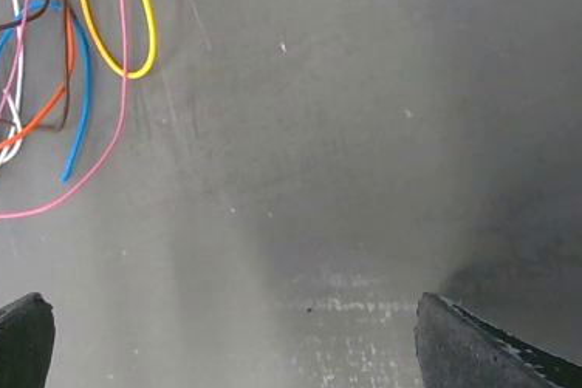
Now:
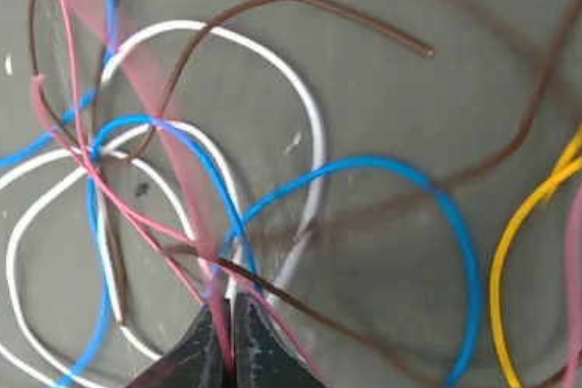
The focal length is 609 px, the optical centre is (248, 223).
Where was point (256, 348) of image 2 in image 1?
on the gripper
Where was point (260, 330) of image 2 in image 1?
on the gripper
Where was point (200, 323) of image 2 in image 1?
on the gripper
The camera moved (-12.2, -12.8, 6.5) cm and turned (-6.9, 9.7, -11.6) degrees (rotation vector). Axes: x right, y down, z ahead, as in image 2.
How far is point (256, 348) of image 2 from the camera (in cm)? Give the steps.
Same point in image 1: it moves with the camera, so can't triangulate
Depth ≈ 10.5 cm
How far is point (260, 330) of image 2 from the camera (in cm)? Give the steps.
Same point in image 1: it moves with the camera, so can't triangulate
Depth ≈ 11.7 cm
